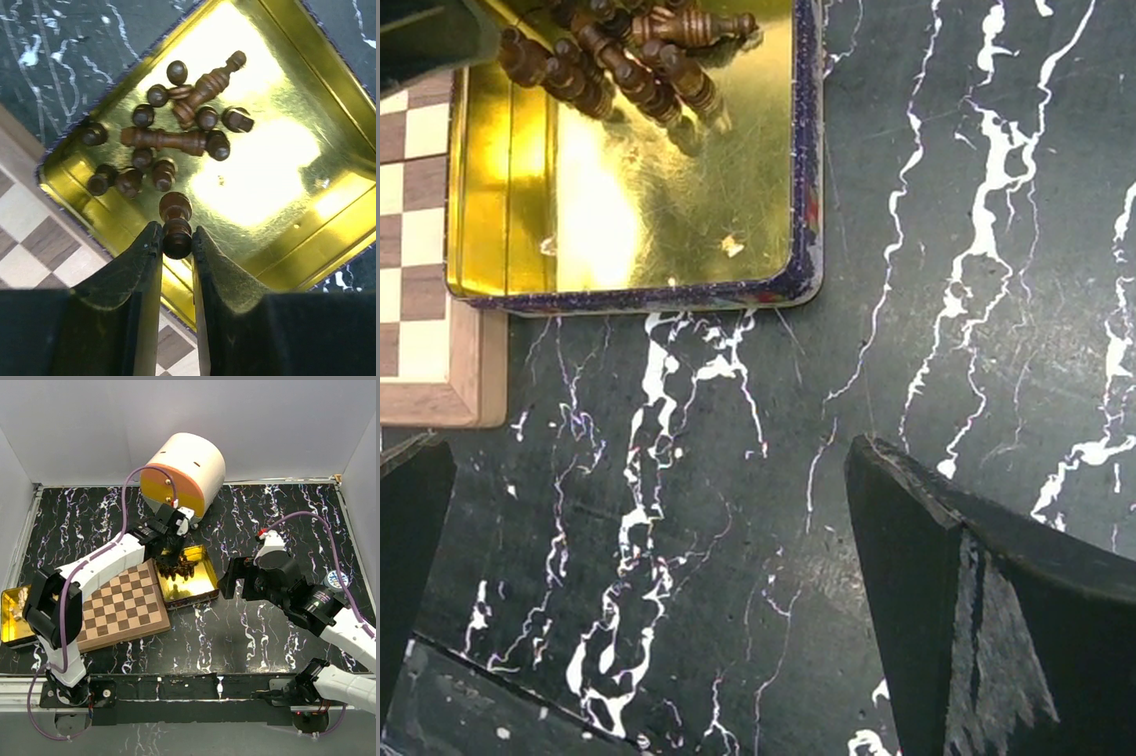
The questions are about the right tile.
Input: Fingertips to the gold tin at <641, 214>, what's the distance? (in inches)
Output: About 9.0 in.
